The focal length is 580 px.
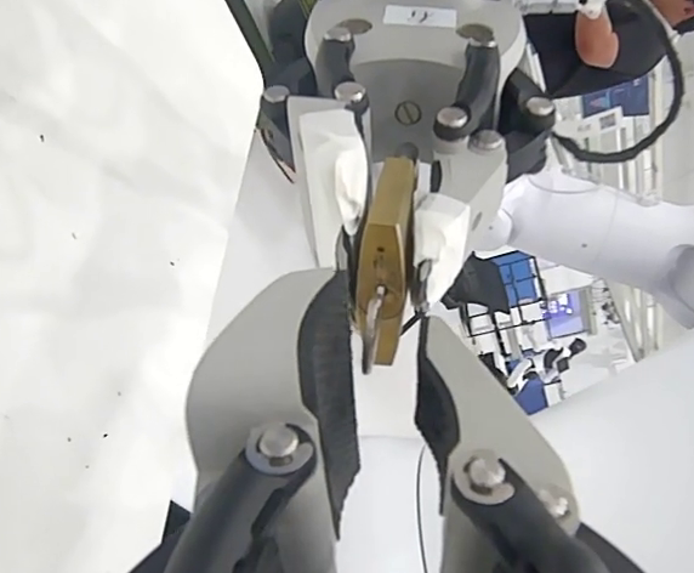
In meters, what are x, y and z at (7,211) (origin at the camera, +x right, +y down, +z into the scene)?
(-0.180, -0.039, 0.326)

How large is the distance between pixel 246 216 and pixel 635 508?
190.2 cm

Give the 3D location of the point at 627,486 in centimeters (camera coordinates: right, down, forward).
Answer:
(19.3, 13.7, 37.4)

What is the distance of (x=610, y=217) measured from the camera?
0.546 meters

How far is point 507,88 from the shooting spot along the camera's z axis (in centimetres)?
17.9

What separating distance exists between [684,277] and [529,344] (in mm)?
4686

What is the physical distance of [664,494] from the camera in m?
0.355

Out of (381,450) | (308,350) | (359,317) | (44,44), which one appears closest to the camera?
(308,350)

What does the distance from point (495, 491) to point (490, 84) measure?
120mm

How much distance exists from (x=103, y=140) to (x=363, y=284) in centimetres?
34.3

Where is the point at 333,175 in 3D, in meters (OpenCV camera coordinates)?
(-0.003, -0.027, 0.146)

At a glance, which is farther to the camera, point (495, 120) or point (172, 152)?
point (172, 152)

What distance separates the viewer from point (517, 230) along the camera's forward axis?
0.575 metres

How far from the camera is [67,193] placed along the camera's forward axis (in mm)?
374

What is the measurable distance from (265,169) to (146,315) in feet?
6.813

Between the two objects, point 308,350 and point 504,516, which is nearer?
point 504,516

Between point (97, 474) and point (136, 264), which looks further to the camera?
point (136, 264)

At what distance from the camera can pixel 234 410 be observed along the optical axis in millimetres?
98

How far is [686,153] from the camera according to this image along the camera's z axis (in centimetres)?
550.2

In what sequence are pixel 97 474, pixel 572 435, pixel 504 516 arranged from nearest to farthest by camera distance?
pixel 504 516, pixel 97 474, pixel 572 435

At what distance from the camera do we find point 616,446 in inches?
15.58

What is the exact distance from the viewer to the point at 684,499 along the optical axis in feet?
1.132

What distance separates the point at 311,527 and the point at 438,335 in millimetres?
48
